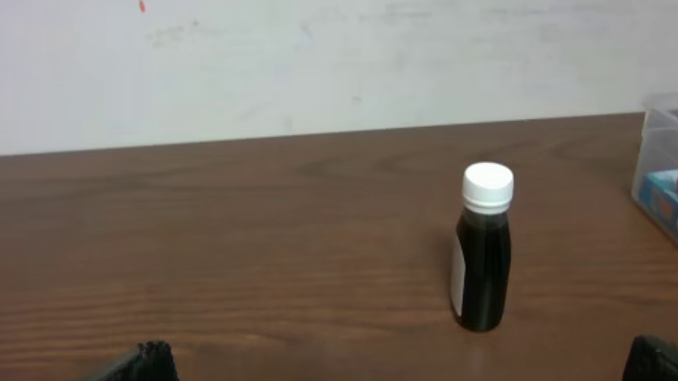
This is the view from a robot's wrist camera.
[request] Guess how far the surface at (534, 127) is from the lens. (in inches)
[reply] 23.2 in
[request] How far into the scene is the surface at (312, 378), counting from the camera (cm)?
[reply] 29.6 cm
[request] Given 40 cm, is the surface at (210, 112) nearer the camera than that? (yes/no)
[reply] No
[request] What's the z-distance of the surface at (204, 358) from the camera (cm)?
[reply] 31.9 cm
